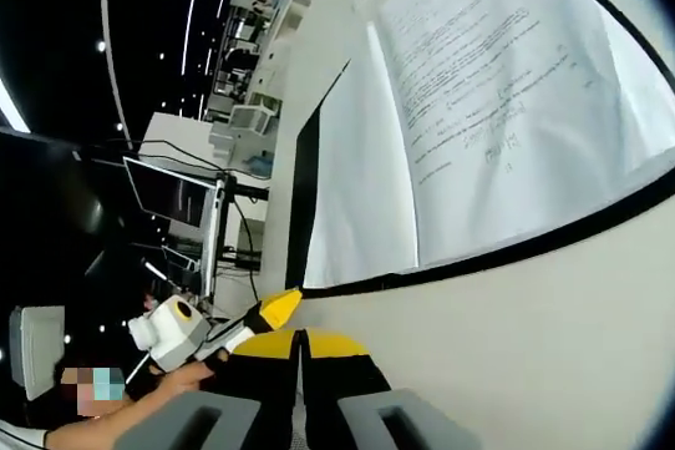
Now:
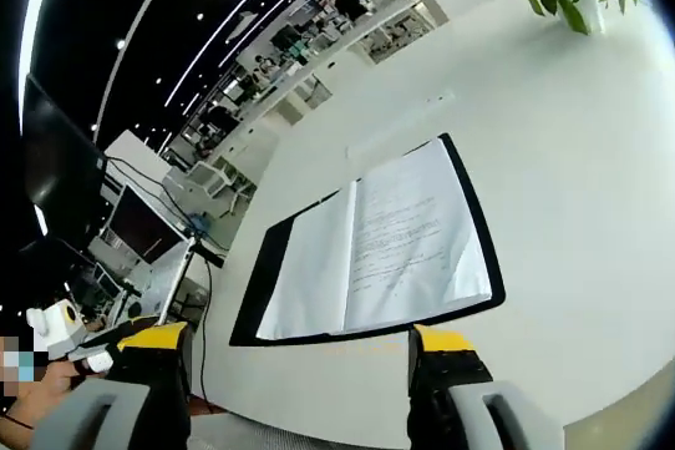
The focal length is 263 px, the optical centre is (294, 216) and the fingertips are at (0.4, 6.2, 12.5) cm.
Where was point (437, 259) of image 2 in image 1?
[566, 71]
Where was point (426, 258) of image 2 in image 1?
[541, 75]
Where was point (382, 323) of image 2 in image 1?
[497, 242]
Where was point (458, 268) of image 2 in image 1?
[621, 74]
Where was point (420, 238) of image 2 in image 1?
[509, 45]
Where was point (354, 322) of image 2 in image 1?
[436, 247]
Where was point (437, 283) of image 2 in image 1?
[594, 119]
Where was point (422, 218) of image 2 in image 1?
[495, 16]
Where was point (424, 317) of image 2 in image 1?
[586, 212]
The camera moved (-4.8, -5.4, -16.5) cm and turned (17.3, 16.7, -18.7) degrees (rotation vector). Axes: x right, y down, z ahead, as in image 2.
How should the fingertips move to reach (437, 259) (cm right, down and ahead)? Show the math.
Same point in image 1: (566, 71)
Lens distortion: too large to triangulate
Depth by eye ~ 26.9 cm
Right of the camera ~ 16.5 cm
Down from the camera ~ 5.0 cm
From the fingertips = (right, down, depth) - fingertips = (16.5, 5.0, 26.9) - (0.4, 6.2, 12.5) = (16.1, -1.2, 14.4) cm
Between the fingers? no
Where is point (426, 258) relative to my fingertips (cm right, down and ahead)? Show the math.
Same point in image 1: (541, 75)
Lens distortion: too large to triangulate
Depth by eye ~ 28.4 cm
Right of the camera ~ 15.8 cm
Down from the camera ~ 5.1 cm
From the fingertips = (right, down, depth) - fingertips = (15.8, 5.1, 28.4) - (0.4, 6.2, 12.5) = (15.4, -1.1, 15.9) cm
Between the fingers? no
